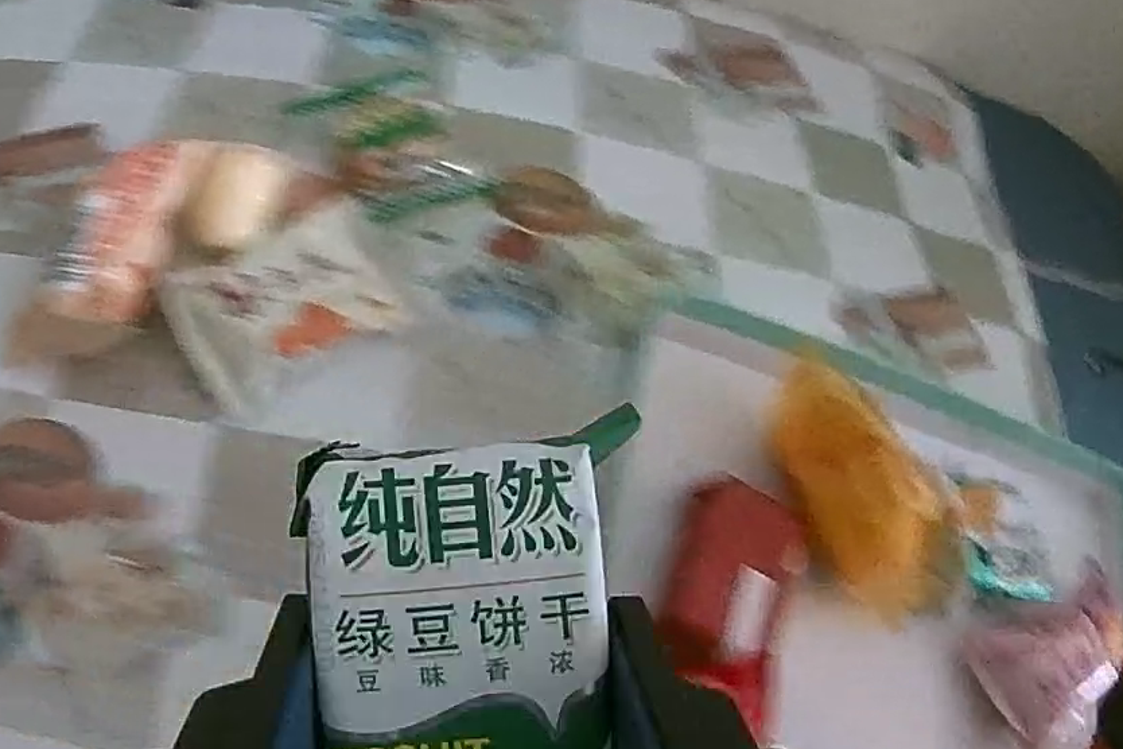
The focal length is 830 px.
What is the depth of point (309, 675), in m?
0.101
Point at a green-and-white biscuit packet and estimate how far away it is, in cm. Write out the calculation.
Pixel: (455, 573)
Opposite edges: (316, 677), (607, 656)
Apparent size = sqrt((607 - 316)^2 + (677 - 656)^2) = 292 px
True size: about 3.8 cm
Depth = focal length * true size / apparent size = 830 * 3.8 / 292 = 10.8 cm
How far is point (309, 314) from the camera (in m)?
0.298
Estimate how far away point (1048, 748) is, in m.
0.249
